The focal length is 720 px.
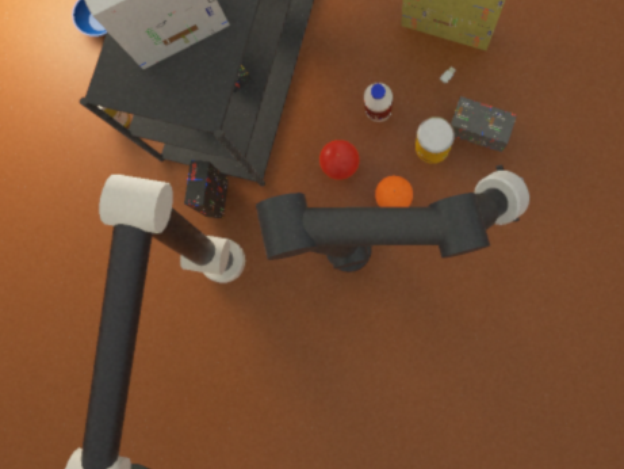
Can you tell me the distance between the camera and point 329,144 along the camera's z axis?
1488 millimetres

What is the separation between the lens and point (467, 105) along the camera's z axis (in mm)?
1456

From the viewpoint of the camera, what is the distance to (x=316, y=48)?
1.583m

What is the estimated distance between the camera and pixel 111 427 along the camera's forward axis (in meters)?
1.065

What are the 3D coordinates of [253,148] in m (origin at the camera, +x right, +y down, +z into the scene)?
(-0.125, -0.186, 1.556)

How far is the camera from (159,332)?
5.059 feet

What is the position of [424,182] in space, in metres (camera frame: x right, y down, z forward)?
(0.239, -0.111, 1.523)

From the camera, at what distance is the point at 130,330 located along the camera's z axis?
102.3 centimetres

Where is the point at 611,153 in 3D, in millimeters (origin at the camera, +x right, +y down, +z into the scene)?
(635, -170, 1491)

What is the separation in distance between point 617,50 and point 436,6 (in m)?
0.434

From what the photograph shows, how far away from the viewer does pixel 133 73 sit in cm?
117.0

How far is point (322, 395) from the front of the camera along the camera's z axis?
1.494 m

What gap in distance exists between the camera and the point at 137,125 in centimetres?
137.3
